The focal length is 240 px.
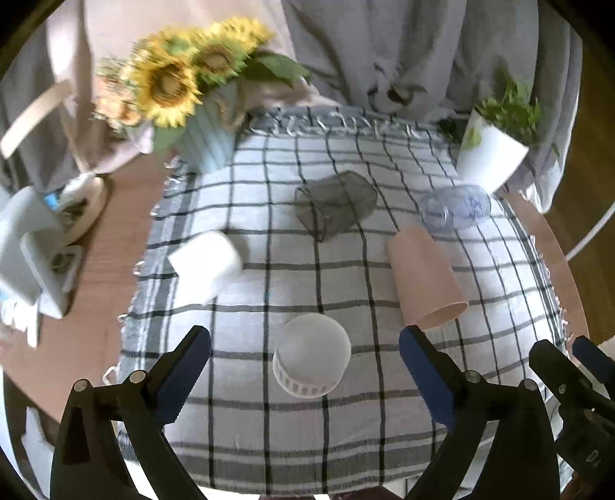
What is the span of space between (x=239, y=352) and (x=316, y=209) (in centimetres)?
22.1

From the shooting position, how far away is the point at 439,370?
2.79 inches

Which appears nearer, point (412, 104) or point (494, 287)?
point (494, 287)

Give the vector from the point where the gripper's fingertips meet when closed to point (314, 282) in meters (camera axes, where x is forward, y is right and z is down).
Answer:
(0.150, 0.011, -0.009)

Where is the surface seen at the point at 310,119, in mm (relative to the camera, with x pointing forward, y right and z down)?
(443, 12, -303)

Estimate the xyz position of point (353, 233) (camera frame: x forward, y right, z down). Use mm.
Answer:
(319, 67, -38)

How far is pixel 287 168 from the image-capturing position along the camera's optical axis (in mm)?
391

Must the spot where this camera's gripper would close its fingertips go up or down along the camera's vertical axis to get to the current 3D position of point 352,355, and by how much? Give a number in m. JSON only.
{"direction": "down", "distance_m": 0.066}

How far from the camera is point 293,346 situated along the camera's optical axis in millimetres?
155

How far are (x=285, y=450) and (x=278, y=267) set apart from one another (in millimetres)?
213

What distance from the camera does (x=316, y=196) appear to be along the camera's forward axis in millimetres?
354

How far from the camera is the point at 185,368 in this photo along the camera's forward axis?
3.15 inches

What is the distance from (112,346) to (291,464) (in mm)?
268

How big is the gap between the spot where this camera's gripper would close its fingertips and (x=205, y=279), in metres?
0.14

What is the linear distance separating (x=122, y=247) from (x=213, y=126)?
0.809ft

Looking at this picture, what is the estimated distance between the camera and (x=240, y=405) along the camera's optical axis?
0.20 m

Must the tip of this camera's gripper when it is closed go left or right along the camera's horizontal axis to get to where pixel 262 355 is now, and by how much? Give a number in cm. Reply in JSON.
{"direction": "left", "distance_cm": 4.5}

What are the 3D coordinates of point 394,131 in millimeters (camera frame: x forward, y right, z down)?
(458, 207, -300)

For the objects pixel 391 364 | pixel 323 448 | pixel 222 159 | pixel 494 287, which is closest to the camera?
pixel 323 448

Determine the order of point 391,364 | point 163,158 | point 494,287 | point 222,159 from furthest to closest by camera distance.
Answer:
point 163,158 > point 222,159 > point 494,287 > point 391,364

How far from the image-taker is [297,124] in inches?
17.60

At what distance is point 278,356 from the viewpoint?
15.2 centimetres

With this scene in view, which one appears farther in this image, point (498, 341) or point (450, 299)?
point (498, 341)

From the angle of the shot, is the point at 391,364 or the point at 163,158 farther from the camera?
the point at 163,158

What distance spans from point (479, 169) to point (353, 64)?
1.072 ft

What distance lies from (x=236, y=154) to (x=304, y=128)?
157 millimetres

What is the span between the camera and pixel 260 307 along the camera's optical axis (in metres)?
0.26
